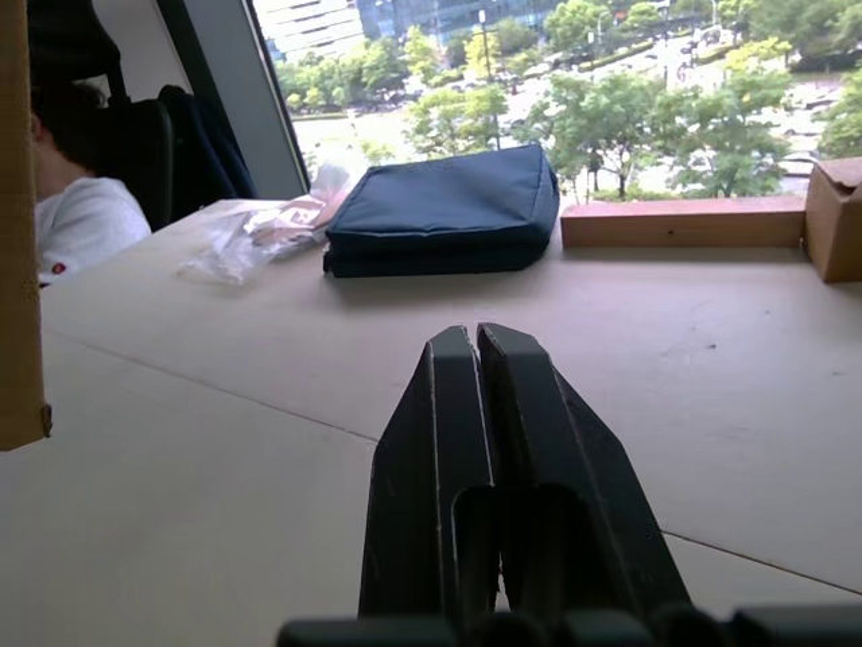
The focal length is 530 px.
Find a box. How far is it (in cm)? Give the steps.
Position in the image: (833, 205)
Opposite edges: (833, 161), (833, 281)
Apparent size = 281 - 161 = 120 px
Physical size ≈ 7.9 cm
Depth = focal length * physical size / apparent size = 530 * 7.9 / 120 = 34.9 cm
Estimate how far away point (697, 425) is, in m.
0.27
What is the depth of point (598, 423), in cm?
7.0
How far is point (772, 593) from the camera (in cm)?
19.6
